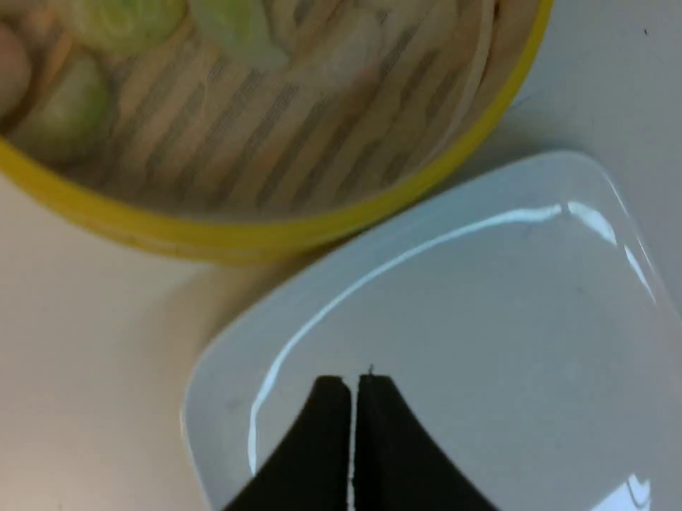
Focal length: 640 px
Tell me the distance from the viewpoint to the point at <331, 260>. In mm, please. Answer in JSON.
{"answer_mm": 289}

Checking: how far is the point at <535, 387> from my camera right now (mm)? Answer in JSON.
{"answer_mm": 321}

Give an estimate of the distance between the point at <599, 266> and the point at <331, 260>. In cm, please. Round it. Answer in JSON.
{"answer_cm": 15}

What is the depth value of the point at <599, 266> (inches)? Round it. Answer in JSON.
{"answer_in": 13}

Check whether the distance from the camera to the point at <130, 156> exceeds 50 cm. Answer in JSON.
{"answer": false}

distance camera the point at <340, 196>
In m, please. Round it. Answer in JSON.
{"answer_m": 0.28}

